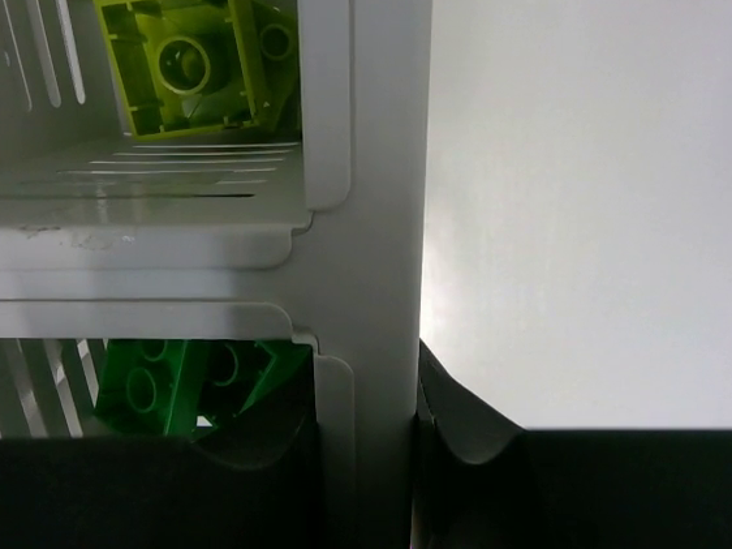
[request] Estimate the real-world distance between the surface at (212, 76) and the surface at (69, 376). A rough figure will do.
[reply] approximately 12 centimeters
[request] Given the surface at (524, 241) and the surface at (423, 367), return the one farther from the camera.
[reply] the surface at (524, 241)
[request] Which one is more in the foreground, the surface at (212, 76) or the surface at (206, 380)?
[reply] the surface at (206, 380)
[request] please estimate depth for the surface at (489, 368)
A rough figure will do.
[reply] approximately 30 centimeters
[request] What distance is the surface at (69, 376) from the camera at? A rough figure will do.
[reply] approximately 17 centimeters
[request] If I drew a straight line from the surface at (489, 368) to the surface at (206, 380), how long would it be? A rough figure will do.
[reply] approximately 19 centimeters
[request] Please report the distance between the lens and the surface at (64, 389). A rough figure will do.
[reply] approximately 17 centimeters
